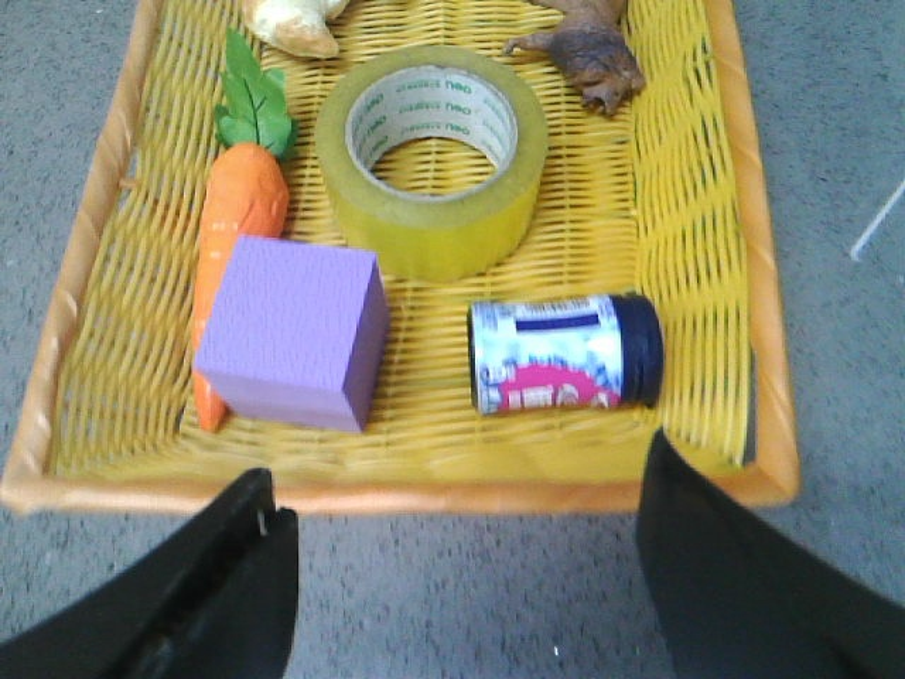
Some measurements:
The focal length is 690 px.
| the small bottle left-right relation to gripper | right |
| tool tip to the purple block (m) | 0.17 |
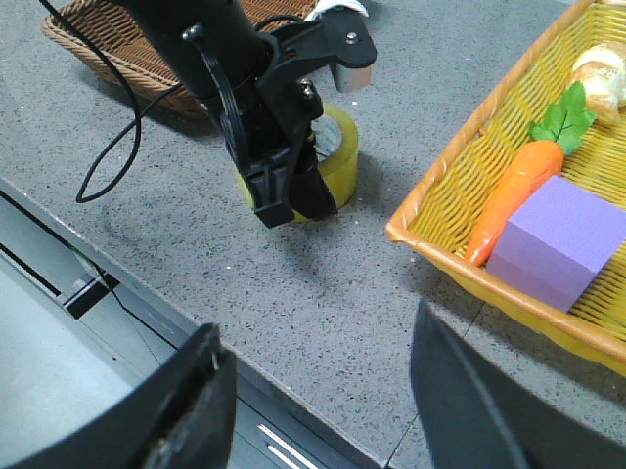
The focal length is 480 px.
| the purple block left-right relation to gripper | right |
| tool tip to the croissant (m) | 0.45 |
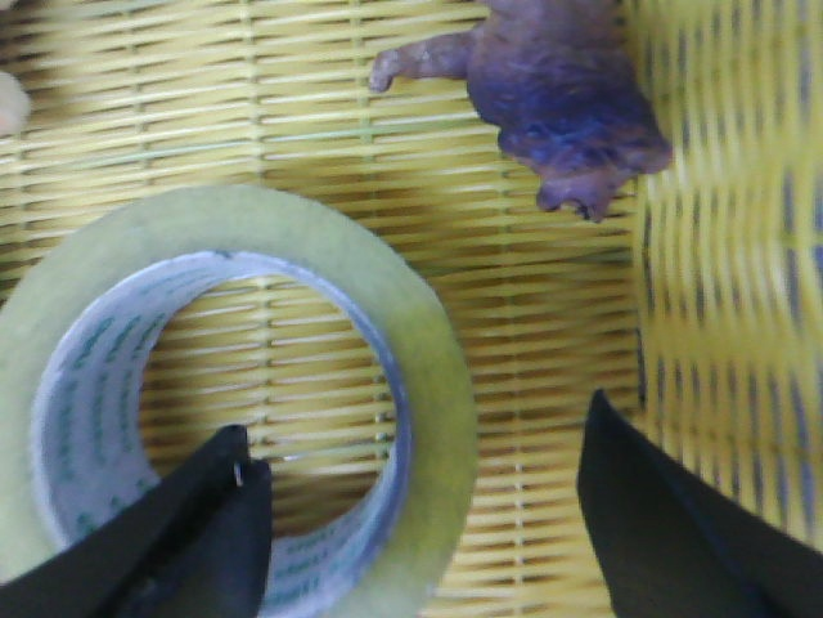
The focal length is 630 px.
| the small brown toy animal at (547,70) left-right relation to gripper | right |
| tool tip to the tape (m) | 0.08 |
